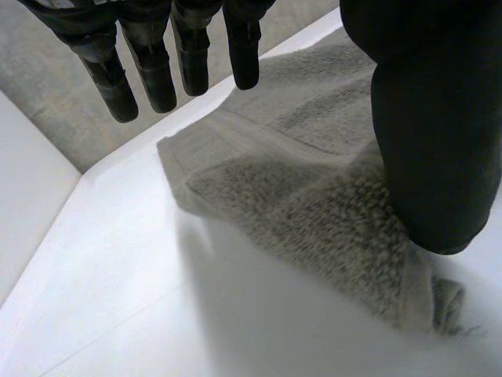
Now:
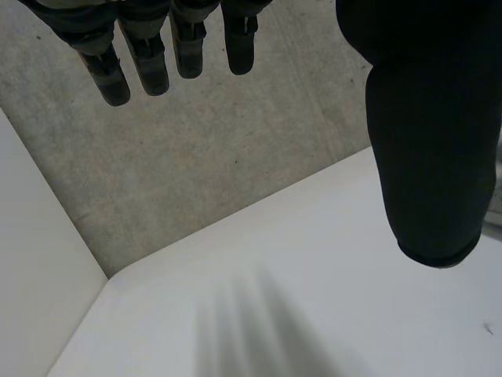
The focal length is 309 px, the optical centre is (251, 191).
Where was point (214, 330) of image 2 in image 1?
[187, 173]
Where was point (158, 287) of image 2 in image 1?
[131, 163]
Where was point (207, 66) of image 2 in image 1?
out of view
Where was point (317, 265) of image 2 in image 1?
[283, 104]
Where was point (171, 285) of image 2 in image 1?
[143, 158]
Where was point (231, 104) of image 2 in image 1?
out of view
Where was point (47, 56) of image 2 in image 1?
out of view
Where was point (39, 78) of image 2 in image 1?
out of view
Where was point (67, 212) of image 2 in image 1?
[20, 108]
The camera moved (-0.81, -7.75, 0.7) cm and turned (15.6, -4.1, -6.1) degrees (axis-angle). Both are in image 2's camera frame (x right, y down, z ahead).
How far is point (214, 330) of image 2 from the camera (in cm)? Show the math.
In image 1: (187, 173)
Lens distortion: small
Without the rotation = (187, 173) rotated by (-15.6, 4.1, 6.1) degrees = (207, 252)
Shift in y = 252 - 330 = -78 px
Pixels from centre = 252 - 191 = 61 px
Depth = (focal length × move down - pixels from centre × move ahead) / shift = (309 × (-7.75) - 61 × 0.7) / (-78) = (-2394.75 - 42.7) / (-78) = -2437.45 / (-78) = 31.2 cm
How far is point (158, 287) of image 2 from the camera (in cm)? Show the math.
In image 1: (131, 163)
Lens distortion: small
Without the rotation = (131, 163) rotated by (-15.6, 4.1, 6.1) degrees = (154, 236)
Shift in y = 236 - 287 = -51 px
Pixels from centre = 236 - 191 = 45 px
Depth = (focal length × move down - pixels from centre × move ahead) / shift = (309 × (-7.75) - 45 × 0.7) / (-51) = (-2394.75 - 31.5) / (-51) = -2426.25 / (-51) = 47.6 cm
